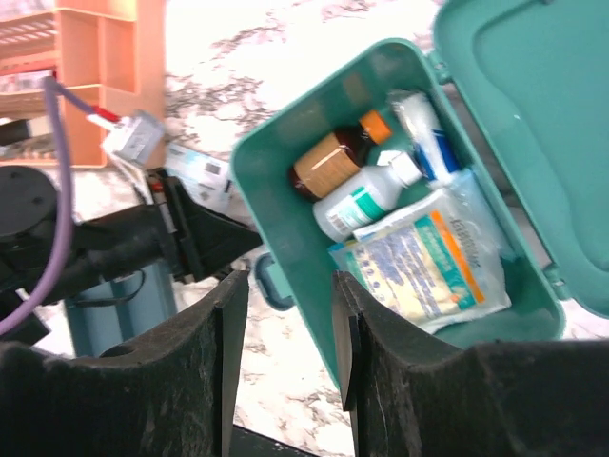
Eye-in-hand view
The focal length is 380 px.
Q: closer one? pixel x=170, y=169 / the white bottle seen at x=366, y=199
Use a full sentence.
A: Measured from the camera, the closer of pixel x=170, y=169 and the white bottle seen at x=366, y=199 is the white bottle seen at x=366, y=199.
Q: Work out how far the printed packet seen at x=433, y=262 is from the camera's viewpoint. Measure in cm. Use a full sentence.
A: The printed packet seen at x=433, y=262 has a depth from the camera of 29.4 centimeters.
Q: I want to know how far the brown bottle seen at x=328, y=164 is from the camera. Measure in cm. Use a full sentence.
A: From where the picture was taken, the brown bottle seen at x=328, y=164 is about 33.8 centimeters away.
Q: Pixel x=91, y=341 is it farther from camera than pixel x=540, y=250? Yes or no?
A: Yes.
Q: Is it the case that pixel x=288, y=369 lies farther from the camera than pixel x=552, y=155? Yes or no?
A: Yes.
